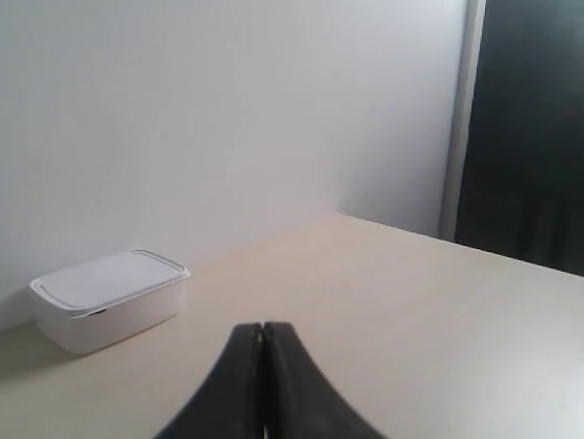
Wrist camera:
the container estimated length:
19.6 cm.
